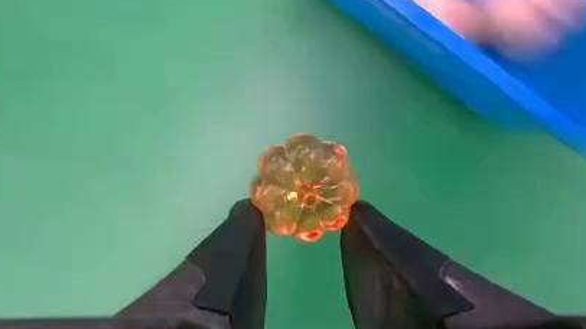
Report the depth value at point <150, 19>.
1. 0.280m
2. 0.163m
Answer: 2.
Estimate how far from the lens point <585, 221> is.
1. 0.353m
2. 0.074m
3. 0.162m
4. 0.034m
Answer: 3.
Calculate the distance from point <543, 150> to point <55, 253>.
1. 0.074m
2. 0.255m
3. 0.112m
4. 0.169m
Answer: 4.
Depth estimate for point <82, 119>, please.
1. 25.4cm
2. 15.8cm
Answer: 2.
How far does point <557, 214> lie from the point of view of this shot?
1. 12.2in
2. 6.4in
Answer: 2.
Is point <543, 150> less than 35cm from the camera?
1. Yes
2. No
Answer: 1.
